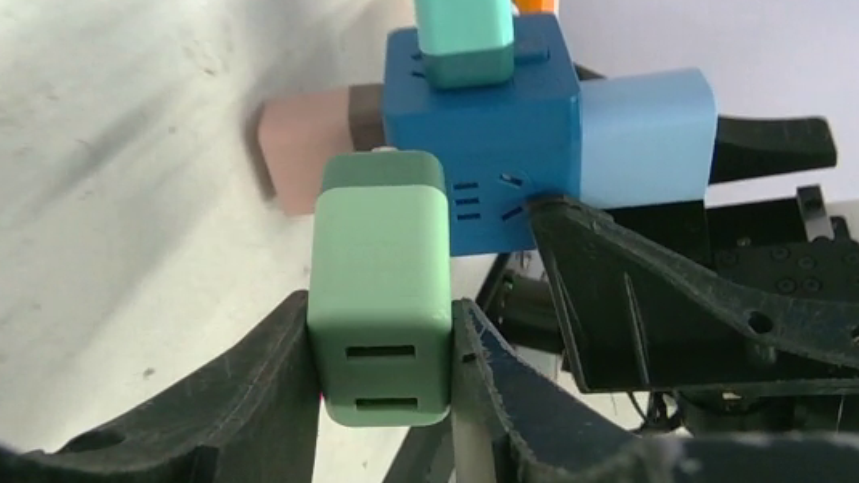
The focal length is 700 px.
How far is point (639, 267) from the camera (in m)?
0.219
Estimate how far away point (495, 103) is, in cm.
20.1
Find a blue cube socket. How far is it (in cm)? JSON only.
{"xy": [500, 135], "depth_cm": 20.4}
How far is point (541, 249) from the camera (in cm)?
22.3
